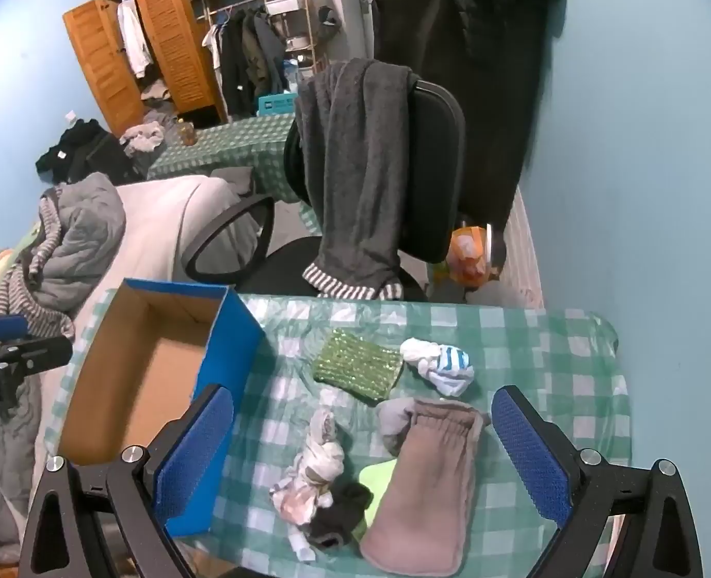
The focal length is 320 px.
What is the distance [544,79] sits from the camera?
2.074ft

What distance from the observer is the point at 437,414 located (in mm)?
291

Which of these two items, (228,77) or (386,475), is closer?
(386,475)

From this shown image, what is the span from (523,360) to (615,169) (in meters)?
0.366

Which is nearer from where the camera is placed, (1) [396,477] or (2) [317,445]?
(1) [396,477]

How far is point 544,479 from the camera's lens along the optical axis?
2.48 inches

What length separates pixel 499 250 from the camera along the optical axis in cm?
115.1

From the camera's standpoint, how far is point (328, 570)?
254 millimetres

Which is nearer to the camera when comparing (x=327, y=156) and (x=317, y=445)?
(x=317, y=445)

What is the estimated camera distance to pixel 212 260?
1.215 meters

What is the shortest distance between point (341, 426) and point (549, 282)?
0.643m

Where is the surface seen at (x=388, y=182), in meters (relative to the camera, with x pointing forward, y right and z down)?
(0.607, 0.065, -0.211)

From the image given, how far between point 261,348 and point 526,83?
965 millimetres

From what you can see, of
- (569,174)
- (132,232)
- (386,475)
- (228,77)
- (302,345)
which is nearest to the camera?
(386,475)

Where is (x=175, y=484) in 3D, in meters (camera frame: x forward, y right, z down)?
(0.064, -0.049, 0.052)

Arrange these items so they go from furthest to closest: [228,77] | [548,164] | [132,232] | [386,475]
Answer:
[228,77]
[132,232]
[548,164]
[386,475]

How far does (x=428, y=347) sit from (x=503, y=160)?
0.859m

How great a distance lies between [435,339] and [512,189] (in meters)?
0.869

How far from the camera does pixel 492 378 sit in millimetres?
368

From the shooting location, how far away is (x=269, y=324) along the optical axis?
17.96 inches

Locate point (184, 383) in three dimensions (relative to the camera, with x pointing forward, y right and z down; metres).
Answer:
(0.413, -0.256, 0.139)

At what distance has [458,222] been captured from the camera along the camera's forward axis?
43.57 inches

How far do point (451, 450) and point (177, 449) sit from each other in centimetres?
27.9
